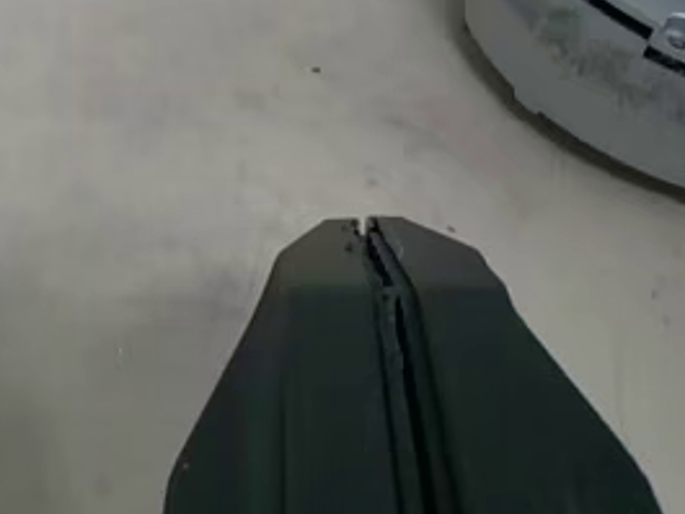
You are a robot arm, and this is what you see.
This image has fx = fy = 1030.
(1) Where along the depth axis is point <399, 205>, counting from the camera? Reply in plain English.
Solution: Point <399, 205> appears at a camera distance of 16.6 cm.
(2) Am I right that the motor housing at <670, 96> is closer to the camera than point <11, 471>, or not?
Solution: No
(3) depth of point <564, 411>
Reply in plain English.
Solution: From the viewpoint of this photo, point <564, 411> is 6.9 cm away.
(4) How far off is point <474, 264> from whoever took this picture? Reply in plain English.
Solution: In this image, the depth of point <474, 264> is roughly 8.3 cm.
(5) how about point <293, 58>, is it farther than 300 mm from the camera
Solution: No
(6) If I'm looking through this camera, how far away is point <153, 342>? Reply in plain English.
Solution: The estimated depth of point <153, 342> from the camera is 14.3 cm.
